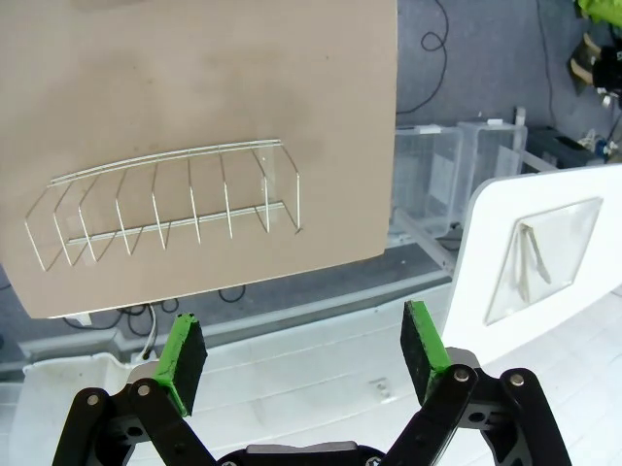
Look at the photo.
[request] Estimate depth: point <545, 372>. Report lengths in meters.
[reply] Approx. 1.327 m
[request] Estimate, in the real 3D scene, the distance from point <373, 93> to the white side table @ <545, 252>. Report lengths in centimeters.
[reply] Approx. 59.7 cm
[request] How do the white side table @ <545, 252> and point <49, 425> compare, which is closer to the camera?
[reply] The white side table @ <545, 252>
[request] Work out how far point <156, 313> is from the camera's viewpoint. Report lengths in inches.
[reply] Approx. 60.8 in
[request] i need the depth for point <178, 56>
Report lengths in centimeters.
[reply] Approx. 33.6 cm
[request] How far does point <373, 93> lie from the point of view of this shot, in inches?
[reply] Approx. 16.7 in
